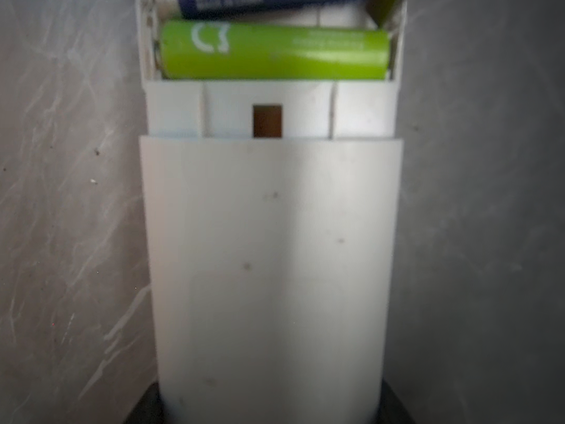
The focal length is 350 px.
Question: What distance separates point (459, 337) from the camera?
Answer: Approximately 8.7 centimeters

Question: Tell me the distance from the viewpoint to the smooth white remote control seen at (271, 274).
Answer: Approximately 7.2 centimeters

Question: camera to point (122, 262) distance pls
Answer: Approximately 12.2 centimeters

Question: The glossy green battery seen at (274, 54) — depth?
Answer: Approximately 6.6 centimeters

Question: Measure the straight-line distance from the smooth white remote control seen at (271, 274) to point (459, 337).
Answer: Approximately 5.0 centimeters

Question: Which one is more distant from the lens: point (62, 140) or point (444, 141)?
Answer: Point (62, 140)

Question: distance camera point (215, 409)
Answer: Approximately 8.1 centimeters

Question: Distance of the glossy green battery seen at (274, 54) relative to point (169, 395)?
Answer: Approximately 7.6 centimeters

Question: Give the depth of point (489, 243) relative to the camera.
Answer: Approximately 7.9 centimeters

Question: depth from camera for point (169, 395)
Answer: Approximately 8.4 centimeters

